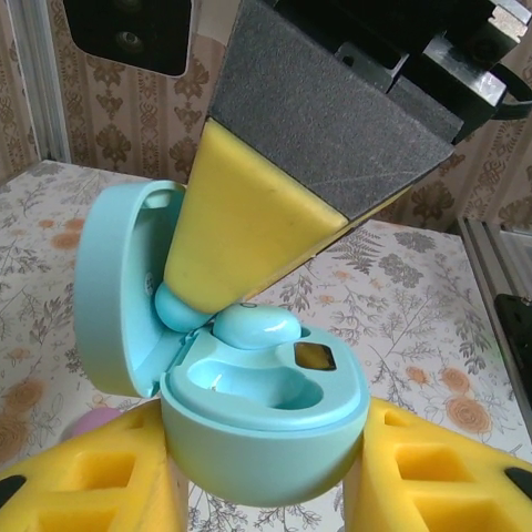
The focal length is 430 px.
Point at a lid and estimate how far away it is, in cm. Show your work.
Location: (126, 348)
Endpoints: (128, 184), (130, 395)
Apparent size = sqrt((130 - 128)^2 + (395 - 184)^2) = 211 px
Physical size: about 3.6 cm
Distance from the camera = focal length * physical size / apparent size = 430 * 3.6 / 211 = 7.3 cm
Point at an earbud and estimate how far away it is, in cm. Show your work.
Location: (247, 326)
Endpoints: (213, 326), (300, 326)
Apparent size = 300 - 213 = 87 px
Physical size: about 2.1 cm
Distance from the camera = focal length * physical size / apparent size = 430 * 2.1 / 87 = 10.4 cm
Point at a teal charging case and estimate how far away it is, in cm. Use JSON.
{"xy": [265, 421], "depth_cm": 6.6}
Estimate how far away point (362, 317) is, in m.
0.490
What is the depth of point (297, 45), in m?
0.089
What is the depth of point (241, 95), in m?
0.086
